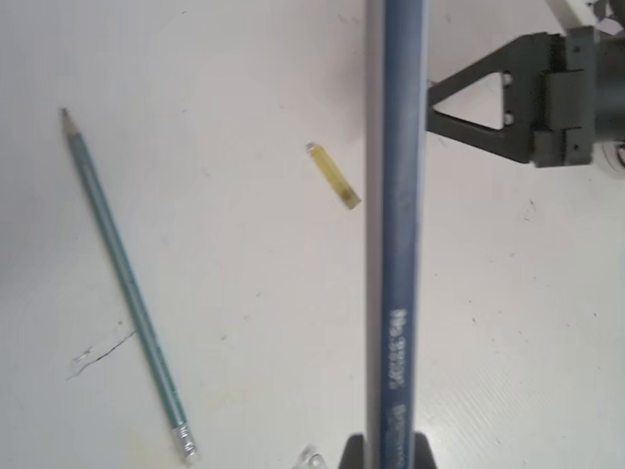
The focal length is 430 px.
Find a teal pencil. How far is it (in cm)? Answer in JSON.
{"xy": [80, 152], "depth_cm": 23.7}
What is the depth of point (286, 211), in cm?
28.9
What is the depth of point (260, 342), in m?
0.255
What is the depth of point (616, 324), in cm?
42.3
